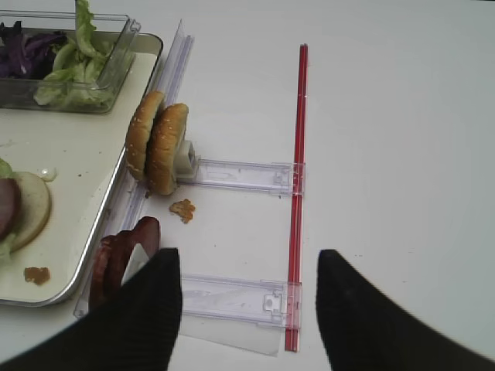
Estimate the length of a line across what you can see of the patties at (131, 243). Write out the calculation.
True size: about 7.1 cm
Opposite edges: (91, 283), (156, 219)
Apparent size = sqrt((156 - 91)^2 + (283 - 219)^2) = 91 px
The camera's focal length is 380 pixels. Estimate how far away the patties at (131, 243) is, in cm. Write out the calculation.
Distance = focal length * true size / apparent size = 380 * 7.1 / 91 = 29.6 cm
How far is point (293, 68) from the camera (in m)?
0.502
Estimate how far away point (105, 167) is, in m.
0.410
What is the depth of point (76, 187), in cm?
39.5
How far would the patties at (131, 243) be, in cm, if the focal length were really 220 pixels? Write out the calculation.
Distance = focal length * true size / apparent size = 220 * 7.1 / 91 = 17.2 cm
